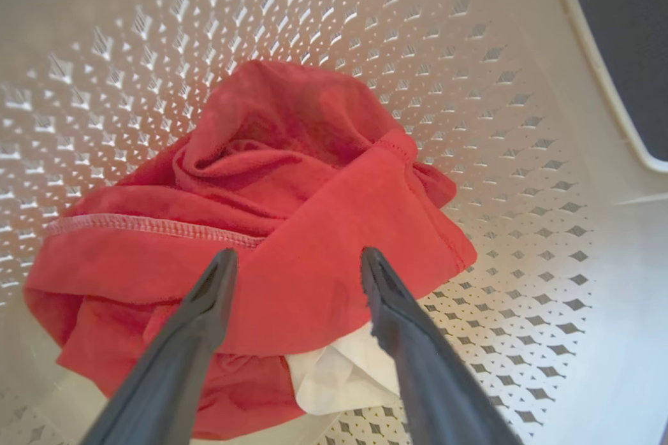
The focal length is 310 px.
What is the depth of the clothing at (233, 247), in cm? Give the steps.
Real span ≈ 12.1 cm
Edges: (153, 157), (321, 347)
Span in pixels = √((321 - 153)² + (347 - 157)²) = 254 px
Distance from the camera = focal length × real span / span in pixels = 310 × 12.1 / 254 = 14.8 cm
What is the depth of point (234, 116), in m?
0.144
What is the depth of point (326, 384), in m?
0.178
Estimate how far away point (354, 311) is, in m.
0.146
